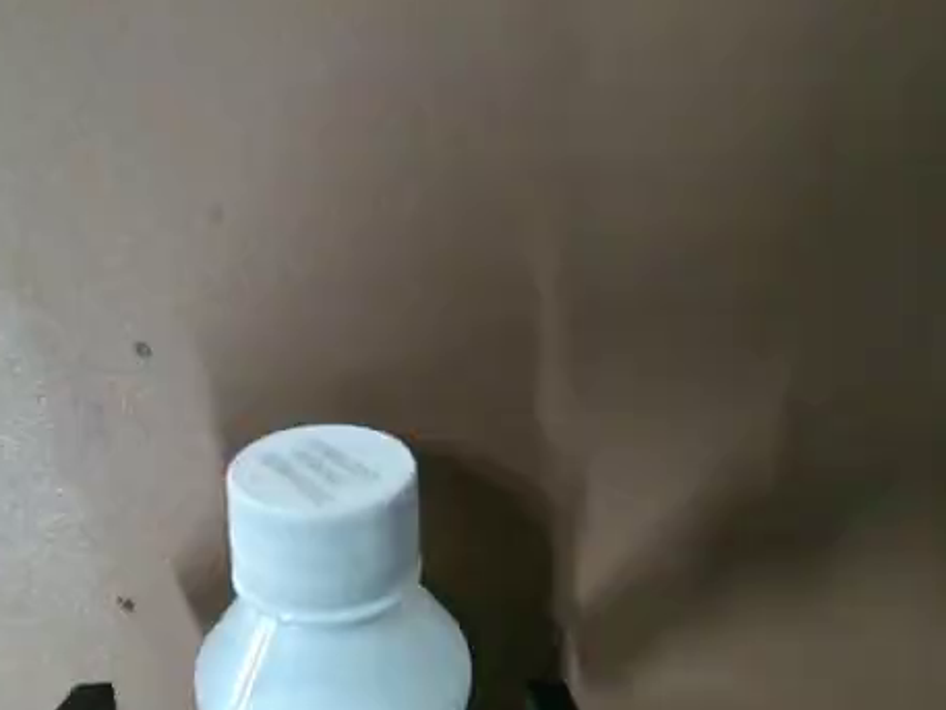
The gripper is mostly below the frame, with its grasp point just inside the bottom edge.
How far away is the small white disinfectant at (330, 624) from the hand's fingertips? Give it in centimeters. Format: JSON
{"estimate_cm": 4.8}
